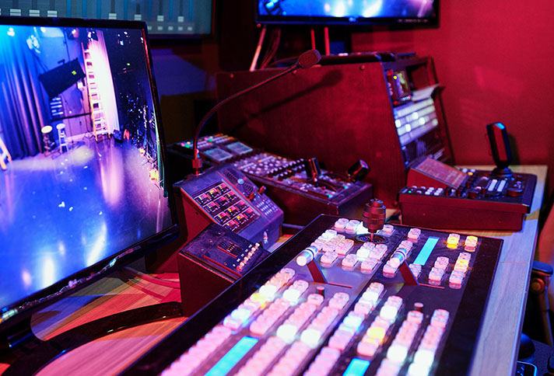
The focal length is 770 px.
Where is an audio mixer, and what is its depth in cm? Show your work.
Location: (288, 179)
Endpoints: (173, 144), (361, 205)
Span in pixels = √((361 − 173)² + (205 − 144)²) = 198 px
Real span ≈ 43.0 cm
Depth = focal length × real span / span in pixels = 770 × 43.0 / 198 = 167.2 cm
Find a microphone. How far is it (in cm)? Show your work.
Location: (299, 64)
Endpoints: (192, 146), (317, 50)
Span in pixels = √((317 − 192)² + (146 − 50)²) = 158 px
Real span ≈ 30.6 cm
Depth = focal length × real span / span in pixels = 770 × 30.6 / 158 = 149.1 cm
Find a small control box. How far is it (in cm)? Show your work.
Location: (465, 198)
Endpoints: (398, 195), (532, 200)
Span in pixels = √((532 − 398)² + (200 − 195)²) = 134 px
Real span ≈ 27.7 cm
Depth = focal length × real span / span in pixels = 770 × 27.7 / 134 = 159.2 cm
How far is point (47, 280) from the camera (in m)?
1.126
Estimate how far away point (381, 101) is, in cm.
175.7
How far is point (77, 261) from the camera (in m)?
1.166
